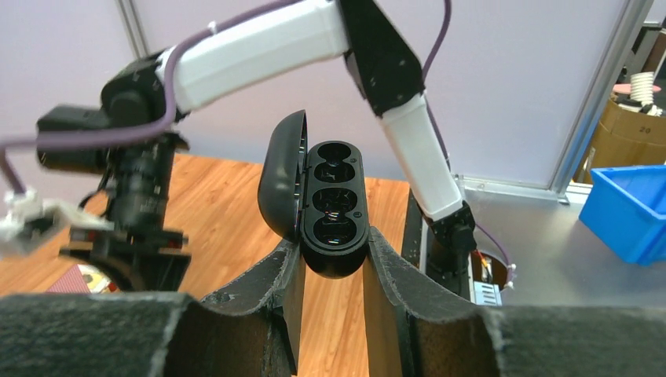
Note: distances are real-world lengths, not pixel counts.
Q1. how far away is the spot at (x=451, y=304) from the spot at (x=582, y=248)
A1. 71.0 centimeters

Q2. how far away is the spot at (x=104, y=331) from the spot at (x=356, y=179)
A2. 10.9 centimeters

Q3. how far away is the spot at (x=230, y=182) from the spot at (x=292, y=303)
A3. 76.6 centimeters

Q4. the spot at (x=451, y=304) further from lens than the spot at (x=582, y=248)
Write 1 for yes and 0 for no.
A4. 0

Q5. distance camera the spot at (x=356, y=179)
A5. 13.5 centimeters

